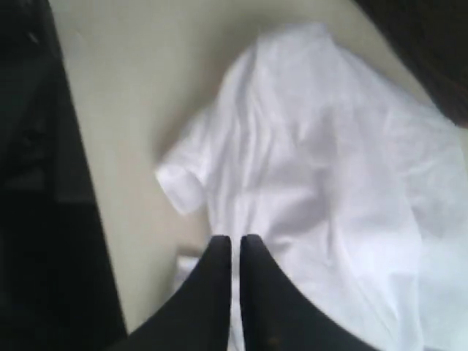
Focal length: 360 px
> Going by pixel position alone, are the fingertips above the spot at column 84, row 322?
Yes
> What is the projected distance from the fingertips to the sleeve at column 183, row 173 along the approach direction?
20.4 cm
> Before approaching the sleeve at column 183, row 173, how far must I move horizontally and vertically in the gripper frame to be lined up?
Left by 4.4 cm and down by 4.9 cm
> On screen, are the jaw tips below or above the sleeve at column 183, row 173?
Below
